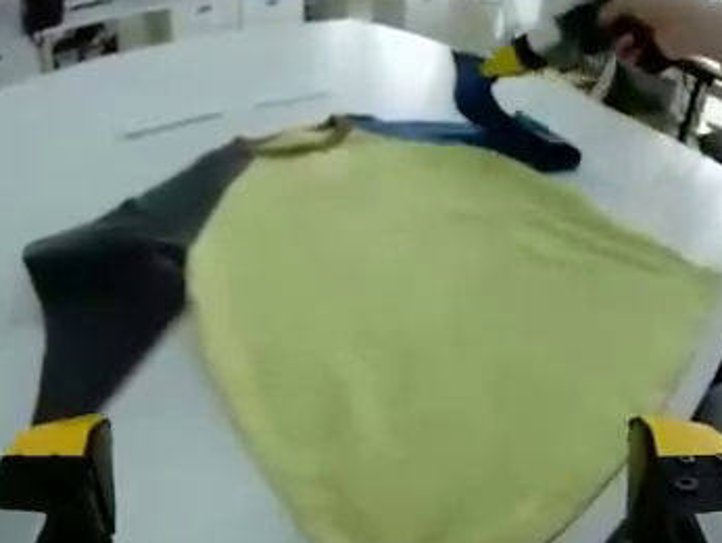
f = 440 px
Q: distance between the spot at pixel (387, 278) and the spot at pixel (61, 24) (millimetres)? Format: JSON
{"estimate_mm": 2382}
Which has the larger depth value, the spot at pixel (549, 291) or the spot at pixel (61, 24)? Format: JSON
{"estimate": "spot at pixel (61, 24)"}
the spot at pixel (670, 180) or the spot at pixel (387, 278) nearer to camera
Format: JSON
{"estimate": "spot at pixel (387, 278)"}
